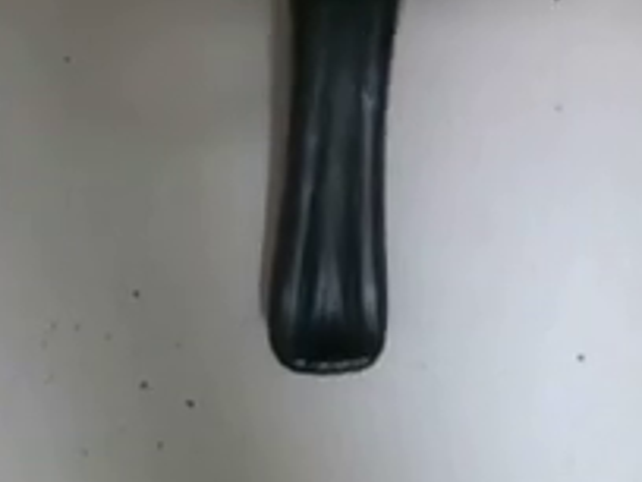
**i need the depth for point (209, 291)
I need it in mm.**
200 millimetres

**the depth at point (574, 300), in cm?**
20.4 centimetres

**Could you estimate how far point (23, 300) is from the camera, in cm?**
20.0 centimetres

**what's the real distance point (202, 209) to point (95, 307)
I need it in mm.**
29 millimetres

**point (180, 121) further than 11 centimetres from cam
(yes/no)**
yes

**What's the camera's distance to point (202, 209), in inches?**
7.7 inches

